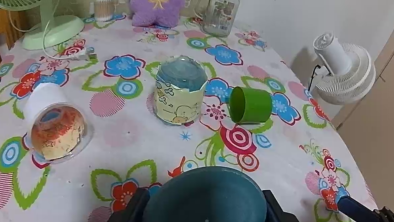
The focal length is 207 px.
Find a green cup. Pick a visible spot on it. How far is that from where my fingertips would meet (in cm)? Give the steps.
Where the fingertips would meet: pixel (201, 191), depth: about 13.1 cm
Green cup: pixel (250, 105), depth: about 26.9 cm
Ahead = object depth - fingertip depth = 26.9 - 13.1 = 13.8 cm
Right of the fingertips: about 6.5 cm
Down from the fingertips: about -7.7 cm
Straight-line distance = sqrt(ahead^2 + right^2 + down^2) = sqrt(13.8^2 + 6.5^2 + (-7.7)^2) = 17.1 cm
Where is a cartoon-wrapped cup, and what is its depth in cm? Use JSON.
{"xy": [179, 94], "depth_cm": 23.1}
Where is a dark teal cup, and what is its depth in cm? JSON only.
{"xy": [203, 221], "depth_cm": 8.9}
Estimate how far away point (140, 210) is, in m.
0.097
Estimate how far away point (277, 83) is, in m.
0.408
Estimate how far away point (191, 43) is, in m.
0.437
